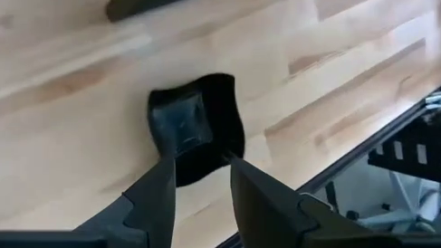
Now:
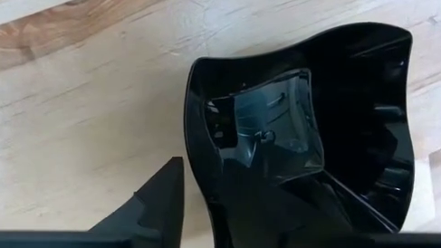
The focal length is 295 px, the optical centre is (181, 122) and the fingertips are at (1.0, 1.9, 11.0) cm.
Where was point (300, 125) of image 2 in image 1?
[195, 118]
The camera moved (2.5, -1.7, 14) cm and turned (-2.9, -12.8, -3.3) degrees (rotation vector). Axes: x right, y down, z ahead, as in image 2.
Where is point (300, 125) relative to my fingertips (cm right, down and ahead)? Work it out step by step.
Same point in image 1: (195, 118)
Lens distortion: small
Corrected for the turn = (195, 118) rotated by (2.9, 12.8, 3.3) degrees = (264, 105)
Disparity in x = 264 − 300 = -36 px
Pixels from centre = 264 − 181 = 83 px
Depth = (focal length × move right − pixels from centre × move ahead) ÷ disparity = (295 × 2.5 − 83 × 14) ÷ (-36) = (737.5 − 1162) ÷ (-36) = -424.5 ÷ (-36) = 11.8 cm
Right of the camera = (x − centre x) × depth ÷ focal length = (300 − 181) × 11.8 ÷ 295 = 4.8 cm
Down from the camera = (y − centre y) × depth ÷ focal length = (125 − 122) × 11.8 ÷ 295 = 0.1 cm
Offset = (right, down, depth) − fingertips = (4.8, 0.1, 11.8) − (1.0, 1.9, 11.0) = (3.8, -1.8, 0.8) cm
Between the fingers? maybe
